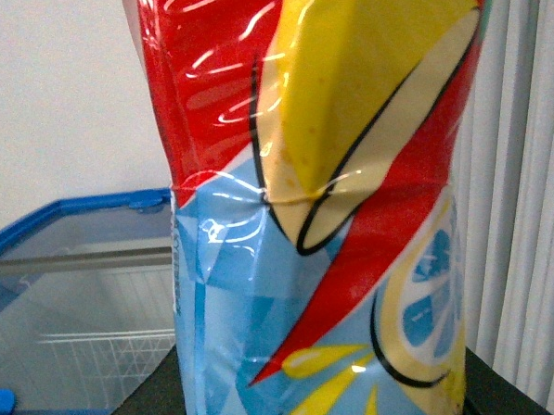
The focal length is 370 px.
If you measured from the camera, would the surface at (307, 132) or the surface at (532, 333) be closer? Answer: the surface at (307, 132)
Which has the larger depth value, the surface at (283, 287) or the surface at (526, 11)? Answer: the surface at (526, 11)
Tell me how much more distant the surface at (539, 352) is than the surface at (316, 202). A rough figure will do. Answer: about 0.38 metres
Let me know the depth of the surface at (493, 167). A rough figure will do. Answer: about 0.46 metres
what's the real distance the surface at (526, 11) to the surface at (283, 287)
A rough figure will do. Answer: about 0.47 metres
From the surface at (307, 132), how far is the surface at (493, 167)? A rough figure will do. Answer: about 0.48 metres
